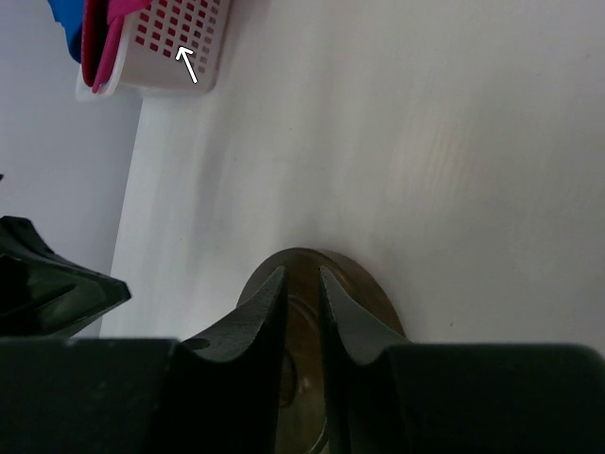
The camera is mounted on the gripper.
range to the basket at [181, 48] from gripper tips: 12.8 inches.
